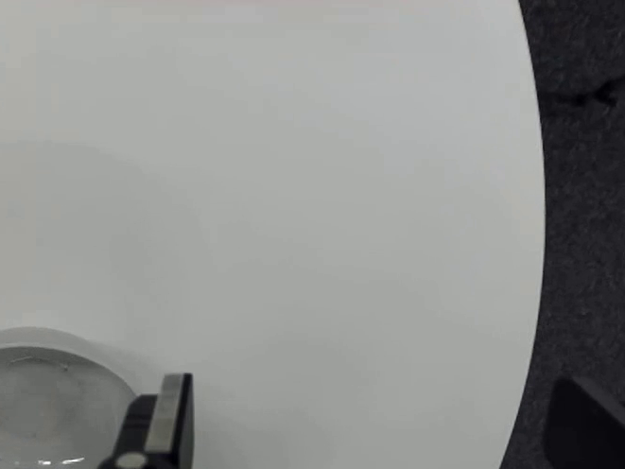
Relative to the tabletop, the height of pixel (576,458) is 31.8 cm.
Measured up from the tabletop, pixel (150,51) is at 0.0 cm.
